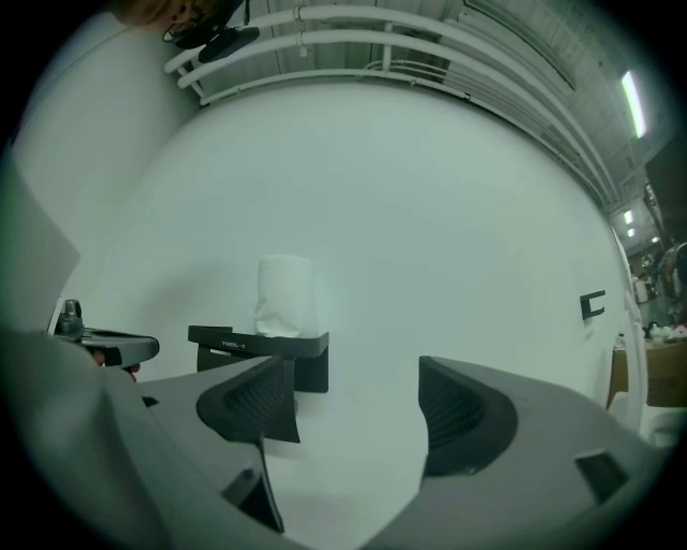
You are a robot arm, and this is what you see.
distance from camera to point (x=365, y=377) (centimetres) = 23
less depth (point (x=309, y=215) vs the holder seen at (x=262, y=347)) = holder seen at (x=262, y=347)
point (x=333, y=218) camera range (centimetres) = 31
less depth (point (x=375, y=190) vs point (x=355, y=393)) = point (x=355, y=393)
